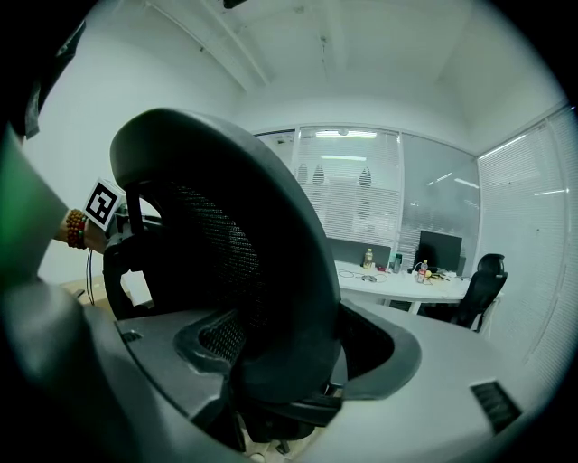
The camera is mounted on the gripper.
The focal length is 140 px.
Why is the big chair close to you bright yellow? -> The big chair close to me is black, not yellow.
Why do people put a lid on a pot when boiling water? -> A lid traps heat and steam, so the water boils sooner.
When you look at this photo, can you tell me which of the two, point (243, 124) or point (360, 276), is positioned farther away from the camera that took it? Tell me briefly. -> Point (243, 124) is the more distant one.
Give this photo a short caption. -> Black chair in a white office
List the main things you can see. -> Office chairs, white desks, monitor, bottles, window blinds, beaded bracelet
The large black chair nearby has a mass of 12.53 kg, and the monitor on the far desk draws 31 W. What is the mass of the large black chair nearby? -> The large black chair nearby has a mass of 12.53 kg.
